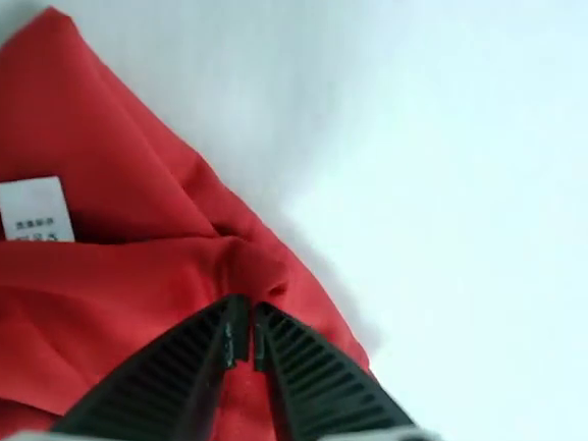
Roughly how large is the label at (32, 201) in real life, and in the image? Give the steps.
Actual span ≈ 1.7 cm
Edge pixels: (30, 179), (37, 239)
Span in pixels = sqrt((37 - 30)^2 + (239 - 179)^2) = 60 px
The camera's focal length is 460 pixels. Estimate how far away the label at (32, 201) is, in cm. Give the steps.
Distance = focal length * actual span / span in pixels = 460 * 1.7 / 60 = 13.0 cm
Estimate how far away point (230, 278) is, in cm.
13.9
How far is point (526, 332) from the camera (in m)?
0.165
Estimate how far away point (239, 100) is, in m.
0.133
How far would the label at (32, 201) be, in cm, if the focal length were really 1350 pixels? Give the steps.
Distance = focal length * actual span / span in pixels = 1350 * 1.7 / 60 = 38.2 cm
